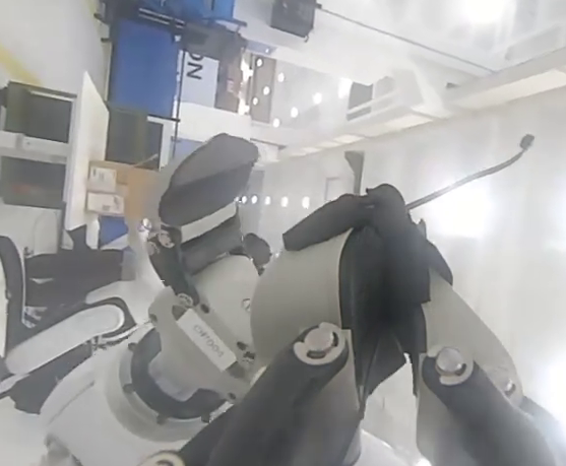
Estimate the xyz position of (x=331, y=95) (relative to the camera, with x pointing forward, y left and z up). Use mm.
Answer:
(6851, -803, 2048)

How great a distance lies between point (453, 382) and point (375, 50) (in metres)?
6.323

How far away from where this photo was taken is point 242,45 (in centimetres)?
590.0

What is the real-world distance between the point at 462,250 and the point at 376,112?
226.5 cm

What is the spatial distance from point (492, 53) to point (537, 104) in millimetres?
842

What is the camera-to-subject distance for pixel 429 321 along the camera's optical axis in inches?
4.12

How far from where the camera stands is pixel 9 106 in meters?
2.895

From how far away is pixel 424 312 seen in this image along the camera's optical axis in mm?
108

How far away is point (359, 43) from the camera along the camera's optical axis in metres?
5.753

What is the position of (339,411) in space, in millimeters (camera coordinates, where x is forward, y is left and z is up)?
(91, -12, -36)

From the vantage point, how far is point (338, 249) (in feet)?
0.394

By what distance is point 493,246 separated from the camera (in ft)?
17.046

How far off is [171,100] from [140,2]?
3.379 ft

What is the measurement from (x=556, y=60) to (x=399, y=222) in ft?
18.063

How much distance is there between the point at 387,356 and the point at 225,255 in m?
0.163

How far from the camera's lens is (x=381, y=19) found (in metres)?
5.534

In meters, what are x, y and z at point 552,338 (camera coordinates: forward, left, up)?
(4.574, -3.085, -1.218)

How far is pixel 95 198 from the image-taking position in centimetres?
221.6
